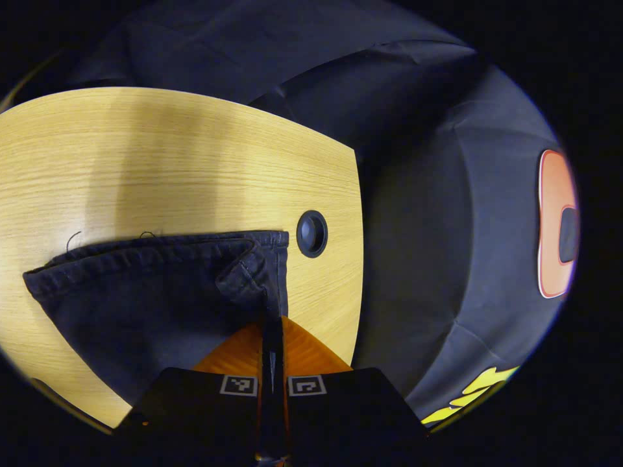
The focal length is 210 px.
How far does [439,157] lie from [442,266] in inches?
6.82

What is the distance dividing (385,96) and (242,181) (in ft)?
0.948

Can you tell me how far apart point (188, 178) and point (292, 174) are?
0.120m

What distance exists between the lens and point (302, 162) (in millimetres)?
241

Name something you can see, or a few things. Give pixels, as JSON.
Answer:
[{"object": "jeans", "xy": [154, 292]}]

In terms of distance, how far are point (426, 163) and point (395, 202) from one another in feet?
0.275

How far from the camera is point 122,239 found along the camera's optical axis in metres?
0.097

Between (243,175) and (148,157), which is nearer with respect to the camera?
(148,157)

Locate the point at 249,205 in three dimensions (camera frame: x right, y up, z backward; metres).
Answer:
(-0.056, 0.030, -0.183)

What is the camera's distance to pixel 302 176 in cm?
24.1

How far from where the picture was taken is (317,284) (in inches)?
10.35

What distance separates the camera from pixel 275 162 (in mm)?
207

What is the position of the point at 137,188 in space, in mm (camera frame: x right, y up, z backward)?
(-120, 38, -105)

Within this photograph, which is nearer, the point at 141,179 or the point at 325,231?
the point at 141,179

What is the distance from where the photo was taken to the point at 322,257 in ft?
0.886

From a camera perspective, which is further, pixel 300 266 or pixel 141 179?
pixel 300 266

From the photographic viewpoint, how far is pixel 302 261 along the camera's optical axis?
240mm

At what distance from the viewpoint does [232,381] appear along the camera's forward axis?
0.056 m
